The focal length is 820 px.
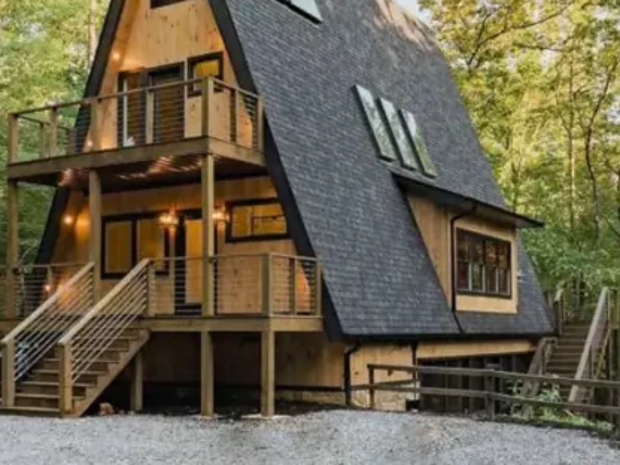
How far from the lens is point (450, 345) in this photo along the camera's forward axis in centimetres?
1558

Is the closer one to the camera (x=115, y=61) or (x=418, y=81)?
(x=115, y=61)

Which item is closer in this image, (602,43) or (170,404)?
(170,404)

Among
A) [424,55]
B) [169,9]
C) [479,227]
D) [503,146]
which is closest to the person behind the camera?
[169,9]

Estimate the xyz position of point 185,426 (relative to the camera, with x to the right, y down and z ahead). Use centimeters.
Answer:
(-159, 247, 1086)

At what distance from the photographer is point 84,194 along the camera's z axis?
14903 mm

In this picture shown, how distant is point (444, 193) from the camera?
15.3m

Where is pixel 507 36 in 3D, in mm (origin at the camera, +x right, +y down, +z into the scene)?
(6339, -6301, 25833)

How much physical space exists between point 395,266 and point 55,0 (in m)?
11.3

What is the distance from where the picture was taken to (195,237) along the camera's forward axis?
14.4 meters

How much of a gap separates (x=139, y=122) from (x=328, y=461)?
7.79 meters

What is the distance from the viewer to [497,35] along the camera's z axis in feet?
84.3

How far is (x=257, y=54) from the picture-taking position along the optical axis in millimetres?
12938

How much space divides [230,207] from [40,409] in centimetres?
433

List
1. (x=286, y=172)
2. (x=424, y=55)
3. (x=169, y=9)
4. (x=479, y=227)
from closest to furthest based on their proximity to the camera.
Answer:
(x=286, y=172) → (x=169, y=9) → (x=479, y=227) → (x=424, y=55)

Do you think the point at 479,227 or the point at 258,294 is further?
the point at 479,227

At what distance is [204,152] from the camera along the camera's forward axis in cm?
1158

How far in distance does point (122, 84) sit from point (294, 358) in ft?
19.3

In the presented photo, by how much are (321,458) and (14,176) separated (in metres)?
7.78

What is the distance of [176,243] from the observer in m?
14.4

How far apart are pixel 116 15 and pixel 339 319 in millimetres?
7110

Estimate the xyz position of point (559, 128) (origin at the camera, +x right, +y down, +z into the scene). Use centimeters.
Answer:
(870, -363, 2821)

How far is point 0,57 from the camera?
20.0 metres
